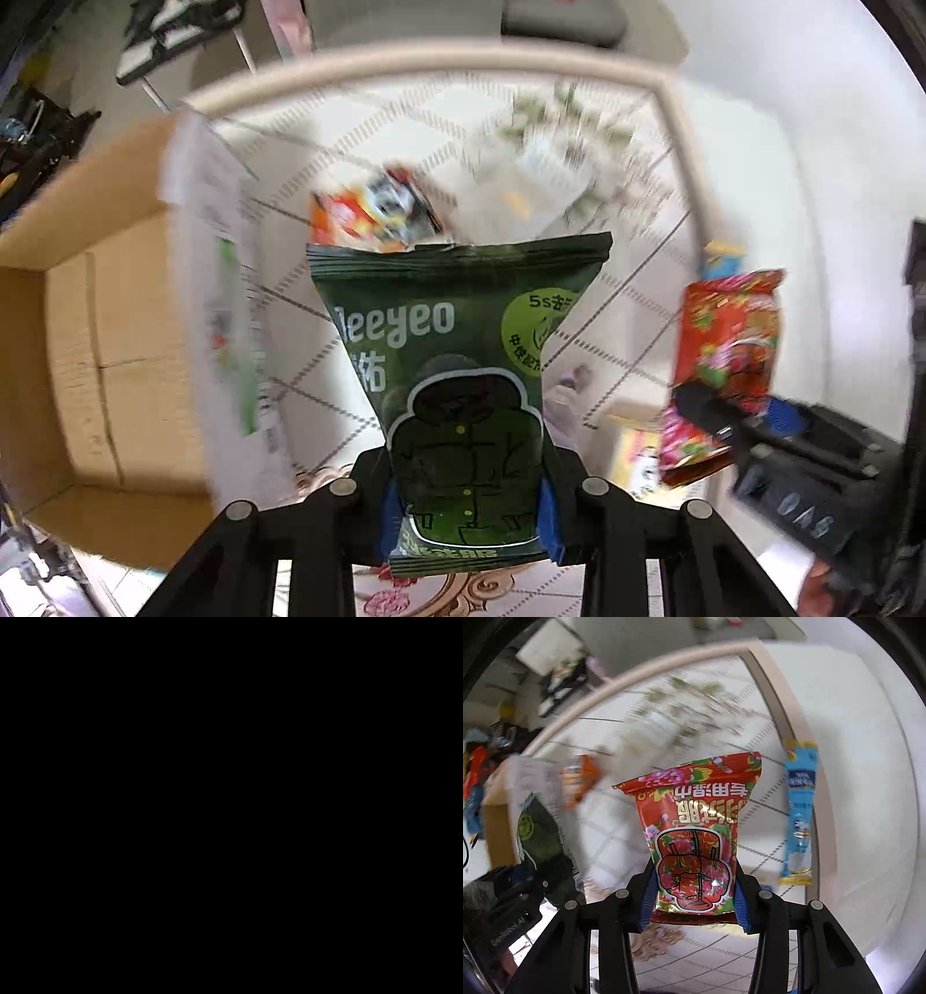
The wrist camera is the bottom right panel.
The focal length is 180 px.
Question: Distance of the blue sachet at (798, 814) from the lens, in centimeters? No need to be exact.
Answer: 15

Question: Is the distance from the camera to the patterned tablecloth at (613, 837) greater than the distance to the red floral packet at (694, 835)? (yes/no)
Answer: Yes.

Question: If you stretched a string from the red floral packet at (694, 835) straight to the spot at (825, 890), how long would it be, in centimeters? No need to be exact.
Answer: 20

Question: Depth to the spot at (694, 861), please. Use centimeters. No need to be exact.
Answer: 9

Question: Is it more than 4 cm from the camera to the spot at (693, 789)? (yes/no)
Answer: Yes.

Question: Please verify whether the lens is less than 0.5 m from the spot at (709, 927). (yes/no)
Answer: Yes.

